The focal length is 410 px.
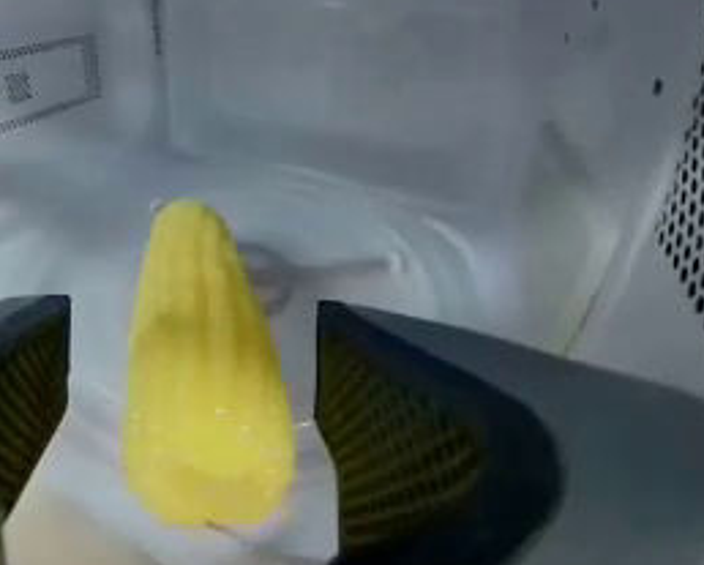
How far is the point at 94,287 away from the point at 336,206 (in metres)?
0.173

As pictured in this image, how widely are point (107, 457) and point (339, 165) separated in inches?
10.16

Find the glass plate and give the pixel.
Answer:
[413,241]

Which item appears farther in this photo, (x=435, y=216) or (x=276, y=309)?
(x=435, y=216)

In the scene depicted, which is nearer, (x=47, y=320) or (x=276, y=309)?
(x=47, y=320)

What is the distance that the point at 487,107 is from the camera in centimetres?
27.4

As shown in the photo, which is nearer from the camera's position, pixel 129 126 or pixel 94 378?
pixel 94 378

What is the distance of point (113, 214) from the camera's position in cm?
26.0

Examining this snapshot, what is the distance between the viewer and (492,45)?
24.9 centimetres

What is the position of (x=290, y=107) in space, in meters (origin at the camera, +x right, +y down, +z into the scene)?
(-0.044, -0.137, 0.313)

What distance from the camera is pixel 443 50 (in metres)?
0.260

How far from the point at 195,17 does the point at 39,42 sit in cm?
13.9

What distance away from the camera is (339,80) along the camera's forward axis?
0.290 m

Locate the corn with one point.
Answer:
(203, 378)

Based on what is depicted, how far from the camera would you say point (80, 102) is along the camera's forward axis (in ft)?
0.825

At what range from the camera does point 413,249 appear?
276 millimetres

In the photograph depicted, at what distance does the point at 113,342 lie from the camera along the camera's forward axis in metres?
0.183

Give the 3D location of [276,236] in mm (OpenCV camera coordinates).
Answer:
(-47, -28, 270)

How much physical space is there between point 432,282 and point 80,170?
261 mm
